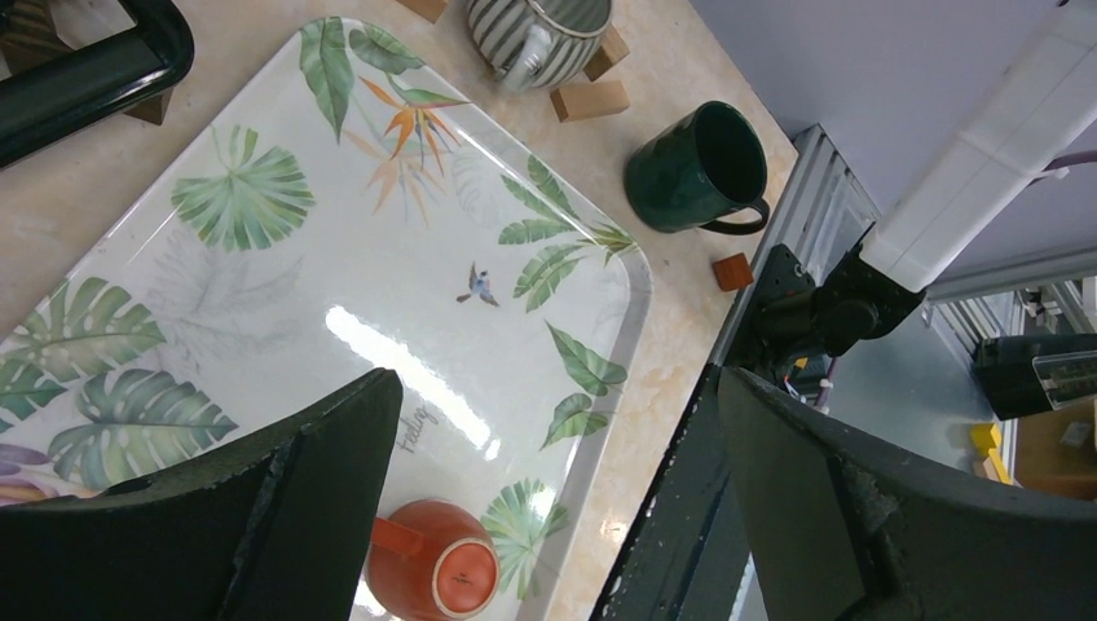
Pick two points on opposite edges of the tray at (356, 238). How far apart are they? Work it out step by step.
Physical size ≈ 32.4 cm
Edges: (98, 242), (626, 369)
Apparent size = √((626 − 98)² + (369 − 242)²) = 543 px
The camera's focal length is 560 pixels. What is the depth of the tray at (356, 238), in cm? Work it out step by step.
Distance from the camera = focal length × physical size / apparent size = 560 × 32.4 / 543 = 33.4 cm
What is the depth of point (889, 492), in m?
0.07
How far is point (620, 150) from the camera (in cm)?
49.4
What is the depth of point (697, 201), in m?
0.44
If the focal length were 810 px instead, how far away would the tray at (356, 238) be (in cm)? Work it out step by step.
Distance from the camera = focal length × physical size / apparent size = 810 × 32.4 / 543 = 48.3 cm
